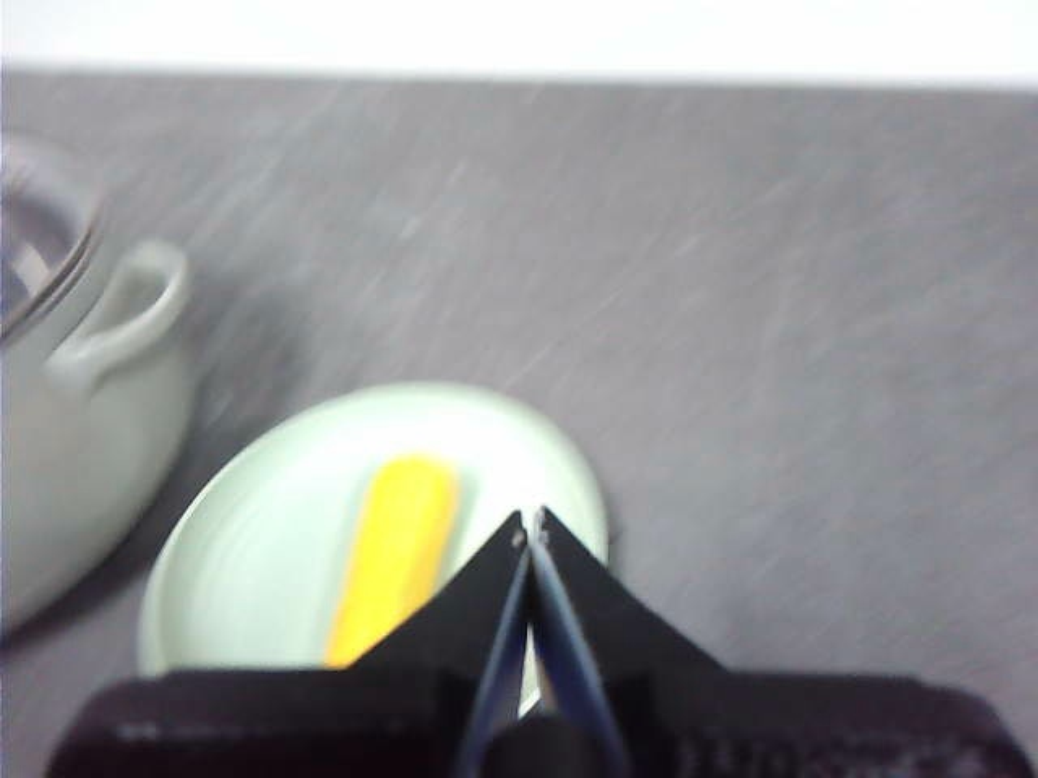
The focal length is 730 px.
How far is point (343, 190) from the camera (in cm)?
61.2
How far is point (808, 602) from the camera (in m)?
0.33
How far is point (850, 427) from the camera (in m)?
0.40
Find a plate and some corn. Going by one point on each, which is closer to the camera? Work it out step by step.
Plate: at (245, 553), depth ≈ 35.8 cm
Corn: at (393, 553), depth ≈ 31.3 cm
Depths: 31.3 < 35.8
Answer: corn
